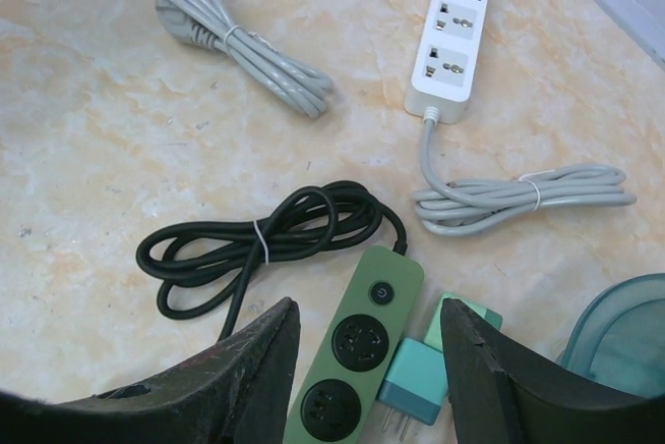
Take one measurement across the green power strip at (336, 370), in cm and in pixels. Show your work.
Physical size ≈ 4.4 cm
Opposite edges: (313, 361), (378, 388)
Size in the image = √((378 - 313)² + (388 - 361)²) = 70 px
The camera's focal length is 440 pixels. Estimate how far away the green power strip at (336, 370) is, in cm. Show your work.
Distance from the camera = focal length × physical size / size in the image = 440 × 4.4 / 70 = 27.7 cm
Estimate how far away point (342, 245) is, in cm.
31.5
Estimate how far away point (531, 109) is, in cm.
39.2
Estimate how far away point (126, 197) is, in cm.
32.4
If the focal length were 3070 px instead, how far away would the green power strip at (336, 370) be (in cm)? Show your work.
Distance from the camera = focal length × physical size / size in the image = 3070 × 4.4 / 70 = 193.0 cm
